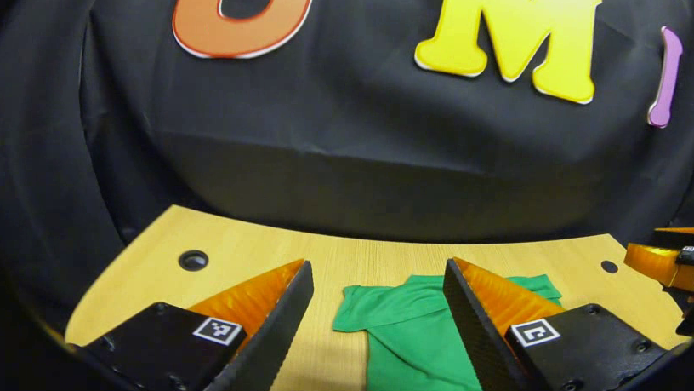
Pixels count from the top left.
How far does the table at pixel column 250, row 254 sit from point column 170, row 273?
14.6 cm.
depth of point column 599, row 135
33.8 cm.
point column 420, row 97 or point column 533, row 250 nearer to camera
Point column 420, row 97.
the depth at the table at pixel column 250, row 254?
42.5 cm.
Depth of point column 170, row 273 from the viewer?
34.5 cm.
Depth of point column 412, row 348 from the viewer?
26.4 cm.
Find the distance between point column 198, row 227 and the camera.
46.0 cm.
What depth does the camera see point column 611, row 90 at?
28.5 cm.
